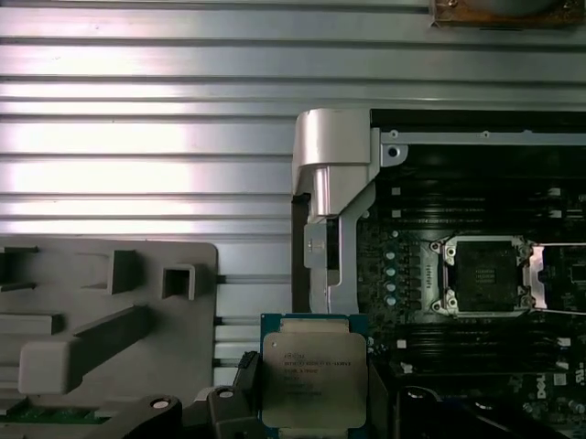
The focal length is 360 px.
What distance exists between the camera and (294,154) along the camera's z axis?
226mm

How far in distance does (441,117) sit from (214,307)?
25.7 cm

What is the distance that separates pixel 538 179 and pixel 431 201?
106 mm

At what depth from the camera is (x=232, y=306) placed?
0.350 m

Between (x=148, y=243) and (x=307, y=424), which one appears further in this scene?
(x=148, y=243)

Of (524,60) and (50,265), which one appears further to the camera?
(524,60)

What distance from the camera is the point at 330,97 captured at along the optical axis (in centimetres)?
36.5

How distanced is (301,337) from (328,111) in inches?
4.51

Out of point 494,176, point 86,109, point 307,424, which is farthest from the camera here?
point 86,109

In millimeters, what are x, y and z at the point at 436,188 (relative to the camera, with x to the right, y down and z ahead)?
(136, -34, 341)

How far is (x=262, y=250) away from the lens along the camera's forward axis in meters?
0.354

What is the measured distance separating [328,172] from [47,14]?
371mm

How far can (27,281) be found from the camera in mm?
341

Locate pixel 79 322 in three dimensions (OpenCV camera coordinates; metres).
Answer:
(-0.201, 0.093, 0.339)

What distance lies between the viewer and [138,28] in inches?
14.39

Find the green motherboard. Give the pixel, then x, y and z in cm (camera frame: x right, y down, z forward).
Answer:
(482,275), at (17.8, 4.8, 33.5)

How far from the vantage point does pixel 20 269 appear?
342 millimetres

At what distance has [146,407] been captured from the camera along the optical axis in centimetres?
10.0
